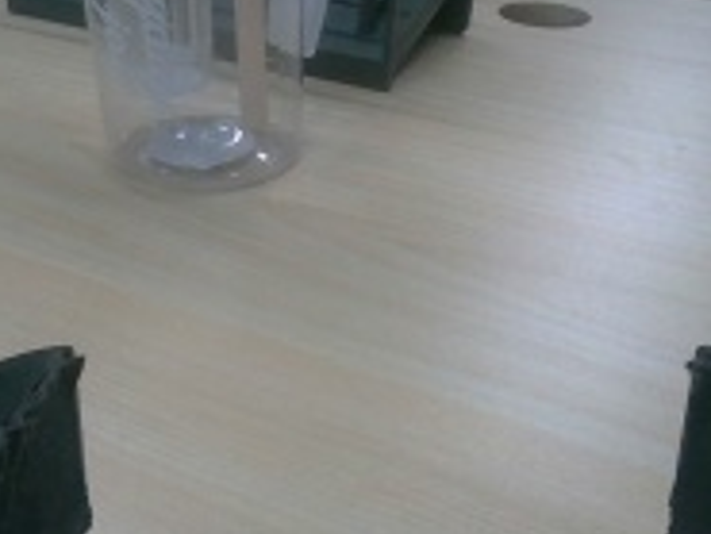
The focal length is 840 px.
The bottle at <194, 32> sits 266 millimetres from the camera.
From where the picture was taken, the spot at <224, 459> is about 187 millimetres away.
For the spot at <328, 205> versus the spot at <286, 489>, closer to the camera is the spot at <286, 489>.
